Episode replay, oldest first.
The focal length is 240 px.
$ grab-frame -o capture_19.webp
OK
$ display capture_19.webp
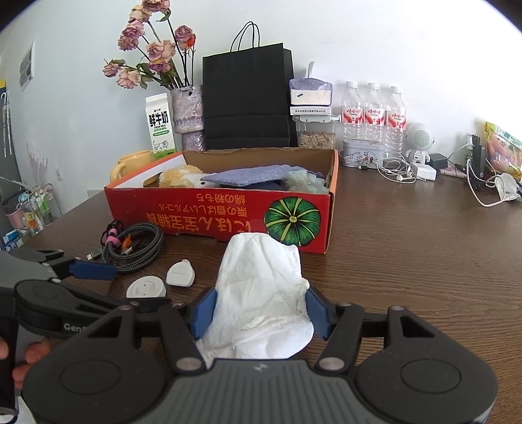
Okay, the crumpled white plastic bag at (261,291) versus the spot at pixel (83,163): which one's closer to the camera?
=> the crumpled white plastic bag at (261,291)
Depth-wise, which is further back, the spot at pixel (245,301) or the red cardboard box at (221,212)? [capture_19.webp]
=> the red cardboard box at (221,212)
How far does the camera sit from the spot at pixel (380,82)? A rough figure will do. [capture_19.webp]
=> 52 cm
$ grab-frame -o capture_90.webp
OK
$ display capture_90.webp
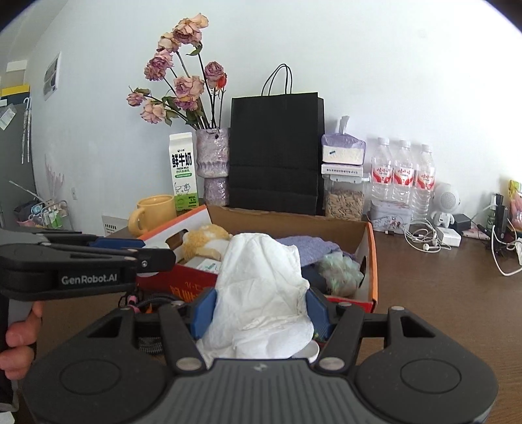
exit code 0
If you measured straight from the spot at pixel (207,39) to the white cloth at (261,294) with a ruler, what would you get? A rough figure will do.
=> 91 cm
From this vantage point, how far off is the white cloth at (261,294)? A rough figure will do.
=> 13 cm
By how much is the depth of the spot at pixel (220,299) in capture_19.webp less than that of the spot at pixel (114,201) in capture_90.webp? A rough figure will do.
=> 99 cm
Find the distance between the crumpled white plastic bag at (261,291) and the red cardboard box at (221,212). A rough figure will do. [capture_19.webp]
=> 15 cm
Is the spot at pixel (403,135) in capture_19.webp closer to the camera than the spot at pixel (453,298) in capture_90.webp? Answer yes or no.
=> no
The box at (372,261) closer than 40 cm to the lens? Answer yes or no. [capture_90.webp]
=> yes
